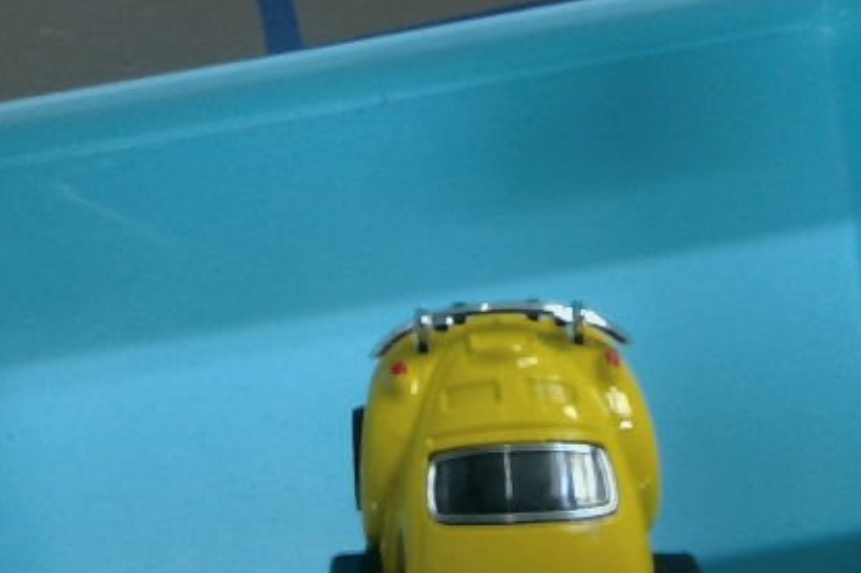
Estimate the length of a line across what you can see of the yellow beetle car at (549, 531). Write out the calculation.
Physical span ≈ 4.3 cm
Endpoints: (366, 531), (648, 531)
Apparent span = 648 - 366 = 282 px
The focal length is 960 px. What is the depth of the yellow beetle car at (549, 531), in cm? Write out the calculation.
Distance from the camera = focal length * physical span / apparent span = 960 * 4.3 / 282 = 14.6 cm
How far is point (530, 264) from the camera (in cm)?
28.2
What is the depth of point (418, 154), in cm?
27.7
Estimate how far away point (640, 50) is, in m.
0.272
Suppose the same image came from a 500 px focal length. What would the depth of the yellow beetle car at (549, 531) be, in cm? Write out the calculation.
Distance from the camera = focal length * physical span / apparent span = 500 * 4.3 / 282 = 7.6 cm
